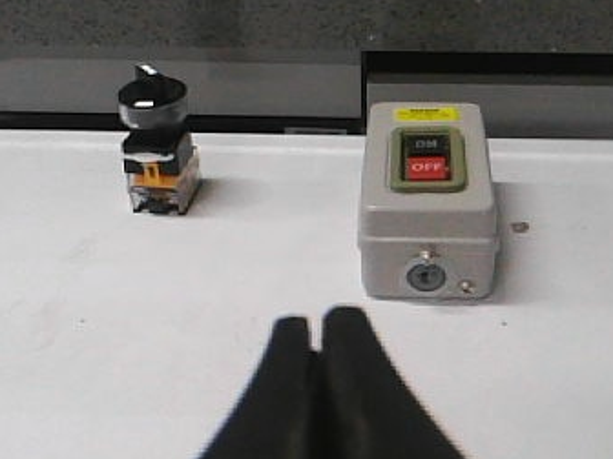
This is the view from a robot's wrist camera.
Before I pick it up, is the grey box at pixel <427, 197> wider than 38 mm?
Yes
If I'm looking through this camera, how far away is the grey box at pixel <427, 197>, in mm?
Approx. 381 mm
